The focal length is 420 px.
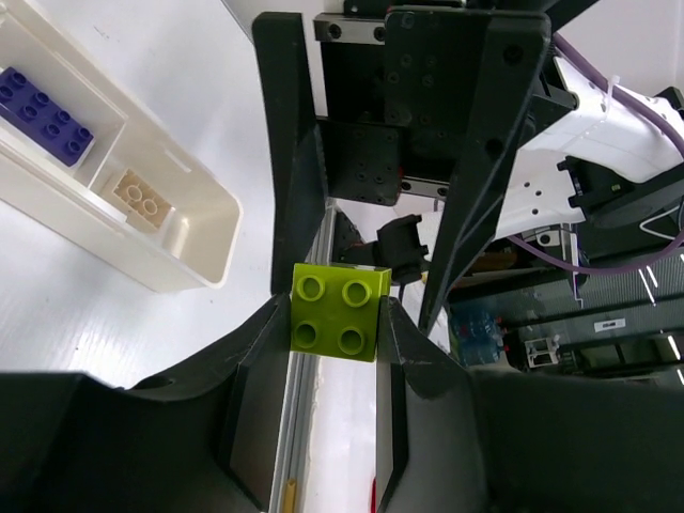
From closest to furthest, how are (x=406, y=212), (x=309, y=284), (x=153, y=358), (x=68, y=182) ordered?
(x=309, y=284) < (x=68, y=182) < (x=153, y=358) < (x=406, y=212)

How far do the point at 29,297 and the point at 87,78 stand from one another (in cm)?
15.2

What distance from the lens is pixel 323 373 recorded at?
1.748ft

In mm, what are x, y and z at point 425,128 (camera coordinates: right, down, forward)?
(38, -60, 191)

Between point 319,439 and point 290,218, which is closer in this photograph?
point 290,218

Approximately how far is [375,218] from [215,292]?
0.49 m

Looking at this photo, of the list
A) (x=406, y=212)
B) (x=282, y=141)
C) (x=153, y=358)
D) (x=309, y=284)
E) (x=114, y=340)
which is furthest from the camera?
(x=406, y=212)

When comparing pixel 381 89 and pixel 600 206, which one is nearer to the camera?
pixel 381 89

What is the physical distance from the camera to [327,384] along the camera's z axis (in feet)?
1.76

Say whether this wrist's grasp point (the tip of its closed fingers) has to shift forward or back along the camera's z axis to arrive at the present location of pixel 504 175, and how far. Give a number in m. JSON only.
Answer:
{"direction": "forward", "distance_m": 0.032}

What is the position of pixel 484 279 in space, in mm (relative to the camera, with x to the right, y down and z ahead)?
(1525, 203, 4486)

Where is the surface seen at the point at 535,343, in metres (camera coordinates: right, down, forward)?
(2.223, 0.953, 4.787)

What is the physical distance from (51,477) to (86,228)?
0.29m

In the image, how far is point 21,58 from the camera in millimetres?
275

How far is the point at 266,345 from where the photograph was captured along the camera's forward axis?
100 millimetres

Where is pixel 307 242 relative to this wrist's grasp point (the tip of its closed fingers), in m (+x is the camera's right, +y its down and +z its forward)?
(-0.011, -0.026, 0.058)

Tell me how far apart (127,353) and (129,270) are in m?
0.06

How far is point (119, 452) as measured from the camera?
0.04 metres

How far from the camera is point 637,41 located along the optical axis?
631 mm

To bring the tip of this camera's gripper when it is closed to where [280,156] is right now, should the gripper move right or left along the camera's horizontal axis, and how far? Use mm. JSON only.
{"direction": "left", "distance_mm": 21}

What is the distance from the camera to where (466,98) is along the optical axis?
17.2 cm

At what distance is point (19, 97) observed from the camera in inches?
10.92

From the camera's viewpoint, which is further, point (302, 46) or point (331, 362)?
point (331, 362)

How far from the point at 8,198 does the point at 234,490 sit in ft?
0.91

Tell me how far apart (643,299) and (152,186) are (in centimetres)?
494.5

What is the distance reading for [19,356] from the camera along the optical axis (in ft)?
0.82

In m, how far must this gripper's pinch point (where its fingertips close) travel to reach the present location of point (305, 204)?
0.07
